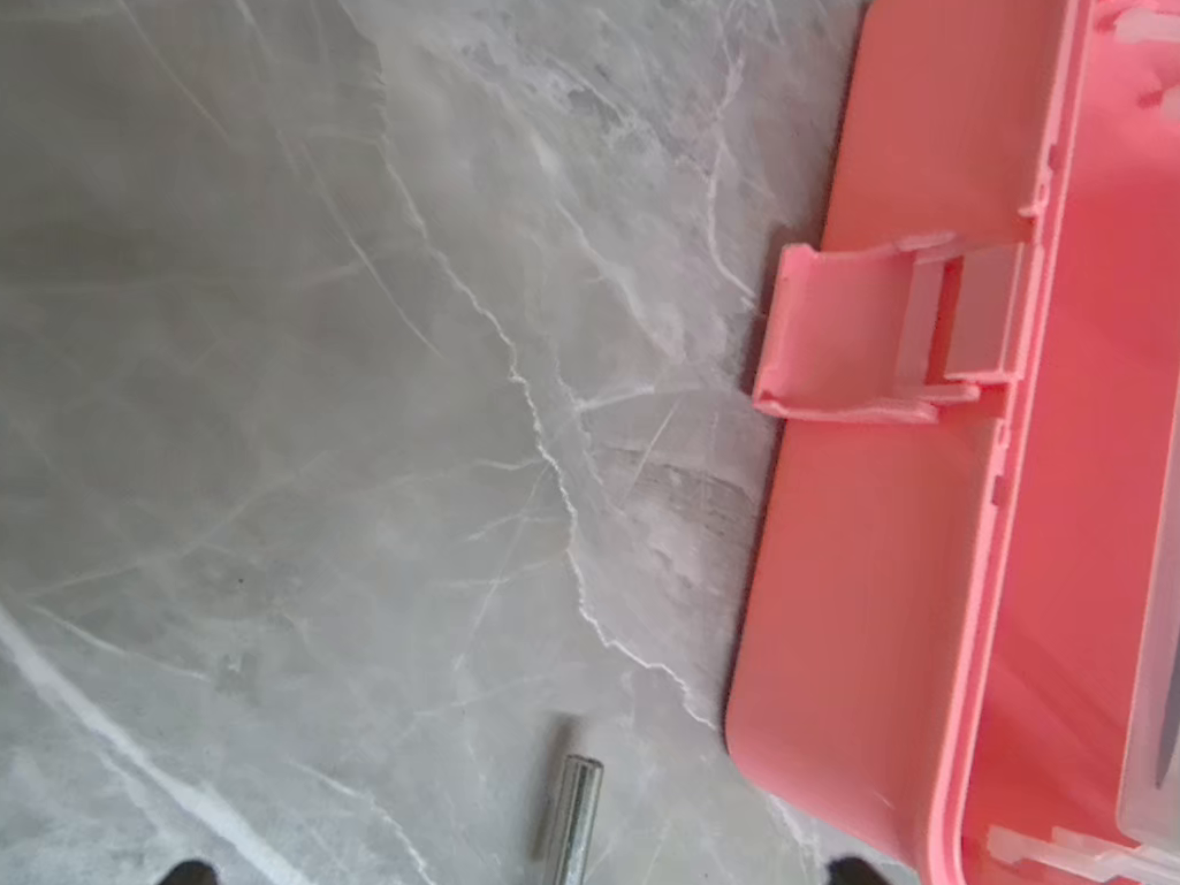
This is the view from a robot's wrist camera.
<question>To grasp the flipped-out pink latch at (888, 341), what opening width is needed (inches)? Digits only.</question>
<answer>2.5</answer>
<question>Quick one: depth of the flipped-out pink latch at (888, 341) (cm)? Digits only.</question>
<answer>21.2</answer>
